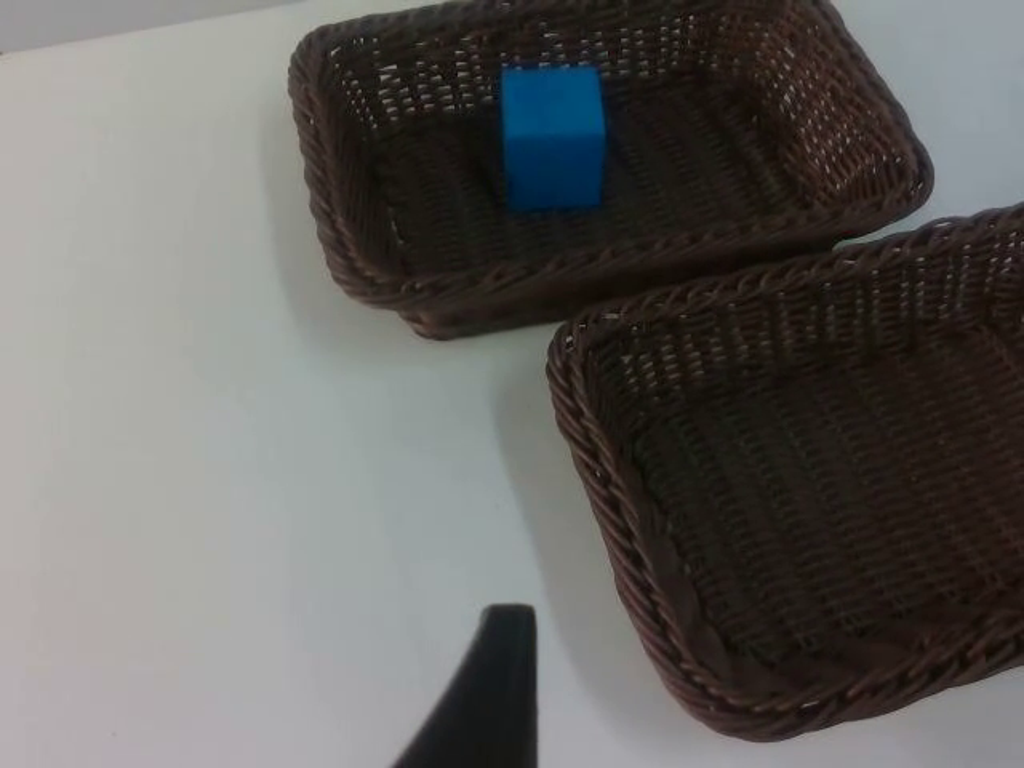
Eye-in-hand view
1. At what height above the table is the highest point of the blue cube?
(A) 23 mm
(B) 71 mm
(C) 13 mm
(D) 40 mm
B
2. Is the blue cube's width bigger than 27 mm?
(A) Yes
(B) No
A
